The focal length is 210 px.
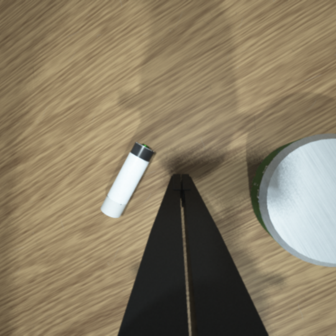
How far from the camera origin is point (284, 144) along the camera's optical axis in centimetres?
16.2

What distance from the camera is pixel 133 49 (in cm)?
18.8

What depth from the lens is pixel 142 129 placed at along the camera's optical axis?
0.186 m

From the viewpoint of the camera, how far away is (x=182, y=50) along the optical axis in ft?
0.588

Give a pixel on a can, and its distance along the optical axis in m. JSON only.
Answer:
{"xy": [328, 199], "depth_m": 0.125}

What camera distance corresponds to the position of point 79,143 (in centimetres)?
19.7

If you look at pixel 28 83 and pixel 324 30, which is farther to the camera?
pixel 28 83

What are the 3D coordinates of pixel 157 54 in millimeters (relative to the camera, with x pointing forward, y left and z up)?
(184, 9, 101)

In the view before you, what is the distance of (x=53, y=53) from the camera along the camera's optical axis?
20.4 cm

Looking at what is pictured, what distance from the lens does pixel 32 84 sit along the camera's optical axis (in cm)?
20.8

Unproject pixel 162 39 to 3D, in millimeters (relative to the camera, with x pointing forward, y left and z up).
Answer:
(183, 5, 114)

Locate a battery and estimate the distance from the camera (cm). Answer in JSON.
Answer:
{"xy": [127, 179], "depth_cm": 16.9}

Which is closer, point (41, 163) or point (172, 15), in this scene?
point (172, 15)

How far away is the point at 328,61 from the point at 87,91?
20.5 cm

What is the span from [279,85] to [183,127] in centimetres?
8.5

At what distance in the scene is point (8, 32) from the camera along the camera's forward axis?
0.214m

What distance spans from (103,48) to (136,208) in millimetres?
152

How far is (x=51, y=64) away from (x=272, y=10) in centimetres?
20.5
